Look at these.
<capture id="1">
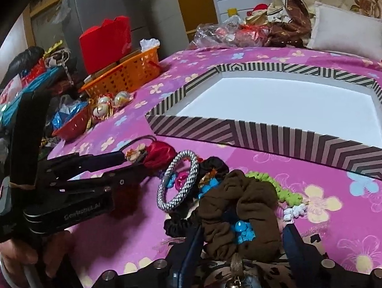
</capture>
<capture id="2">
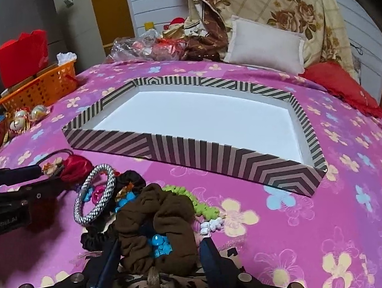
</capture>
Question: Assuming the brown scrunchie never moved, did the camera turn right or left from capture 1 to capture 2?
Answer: Right

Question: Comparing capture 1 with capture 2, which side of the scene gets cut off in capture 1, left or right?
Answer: Right

